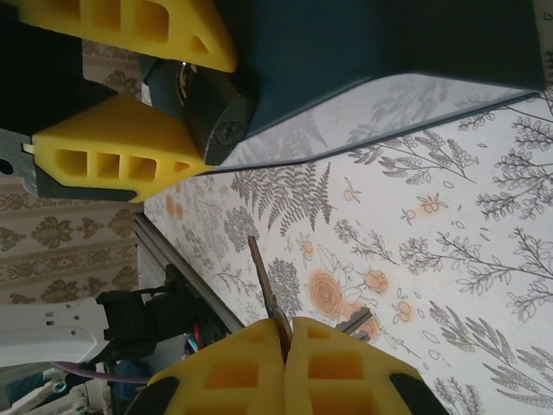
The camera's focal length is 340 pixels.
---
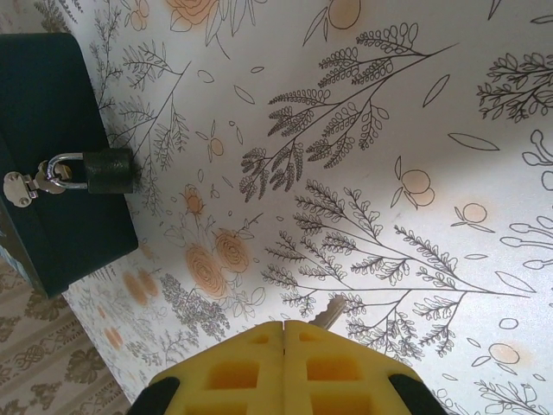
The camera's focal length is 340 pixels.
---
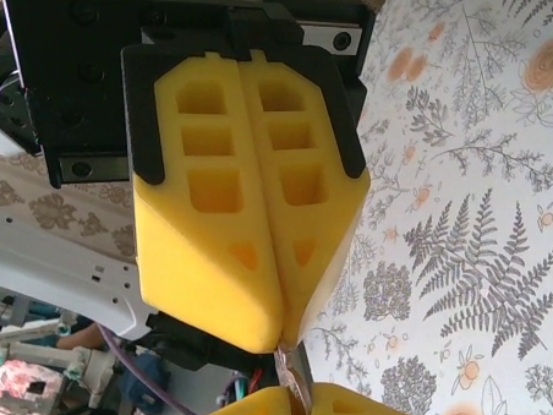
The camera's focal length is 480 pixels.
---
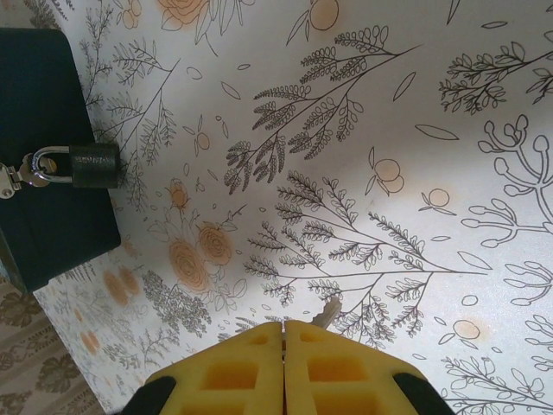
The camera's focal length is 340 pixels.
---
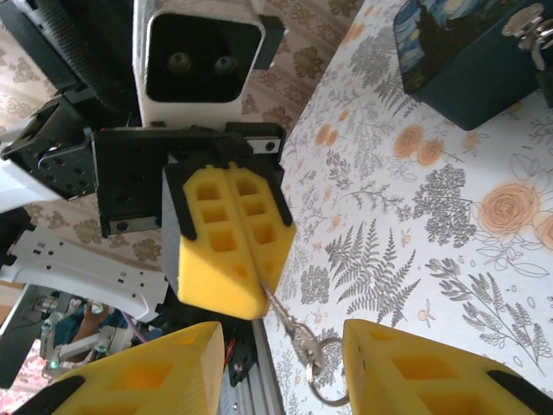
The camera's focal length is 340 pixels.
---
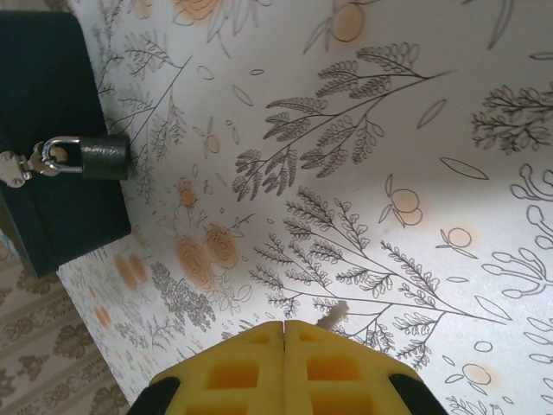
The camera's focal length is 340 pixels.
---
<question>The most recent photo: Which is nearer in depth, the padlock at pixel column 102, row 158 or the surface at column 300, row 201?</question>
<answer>The surface at column 300, row 201</answer>
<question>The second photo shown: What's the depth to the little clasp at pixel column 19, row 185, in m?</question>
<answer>0.204 meters</answer>
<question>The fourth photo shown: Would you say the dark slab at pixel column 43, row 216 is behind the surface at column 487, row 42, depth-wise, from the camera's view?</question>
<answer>Yes</answer>
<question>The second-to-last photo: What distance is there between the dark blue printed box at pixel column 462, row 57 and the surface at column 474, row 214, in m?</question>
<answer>0.120 meters</answer>
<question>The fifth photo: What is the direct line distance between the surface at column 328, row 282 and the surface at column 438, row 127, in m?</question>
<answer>0.207 meters</answer>
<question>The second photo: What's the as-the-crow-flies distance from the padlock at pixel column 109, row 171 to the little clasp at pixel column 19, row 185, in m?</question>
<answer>0.051 meters</answer>
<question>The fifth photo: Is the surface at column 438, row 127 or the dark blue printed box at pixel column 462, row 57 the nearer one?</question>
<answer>The dark blue printed box at pixel column 462, row 57</answer>
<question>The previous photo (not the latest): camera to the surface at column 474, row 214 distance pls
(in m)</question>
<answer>0.267 meters</answer>
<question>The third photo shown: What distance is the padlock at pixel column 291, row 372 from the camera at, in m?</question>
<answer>0.087 meters</answer>
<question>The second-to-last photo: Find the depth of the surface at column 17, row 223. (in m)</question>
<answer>0.402 meters</answer>
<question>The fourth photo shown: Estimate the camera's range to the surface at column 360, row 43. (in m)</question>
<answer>0.115 meters</answer>
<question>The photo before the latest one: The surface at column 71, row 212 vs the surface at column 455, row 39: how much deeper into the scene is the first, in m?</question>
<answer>0.487 meters</answer>
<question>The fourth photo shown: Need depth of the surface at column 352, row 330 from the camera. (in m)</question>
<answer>0.166 meters</answer>
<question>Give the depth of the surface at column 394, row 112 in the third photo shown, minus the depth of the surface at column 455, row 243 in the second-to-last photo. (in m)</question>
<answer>0.218 meters</answer>
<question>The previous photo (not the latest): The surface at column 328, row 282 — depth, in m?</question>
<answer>0.401 meters</answer>
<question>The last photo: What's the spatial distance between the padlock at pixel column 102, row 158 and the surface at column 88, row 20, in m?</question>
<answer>0.084 meters</answer>
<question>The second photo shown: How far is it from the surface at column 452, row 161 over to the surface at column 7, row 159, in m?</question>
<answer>0.235 meters</answer>
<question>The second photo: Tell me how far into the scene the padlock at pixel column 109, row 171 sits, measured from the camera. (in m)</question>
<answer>0.220 meters</answer>
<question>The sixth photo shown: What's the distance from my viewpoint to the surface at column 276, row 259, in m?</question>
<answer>0.172 meters</answer>
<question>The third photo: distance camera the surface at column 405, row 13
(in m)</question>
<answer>0.556 meters</answer>
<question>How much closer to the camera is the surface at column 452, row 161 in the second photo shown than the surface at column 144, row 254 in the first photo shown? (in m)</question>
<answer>0.613 meters</answer>
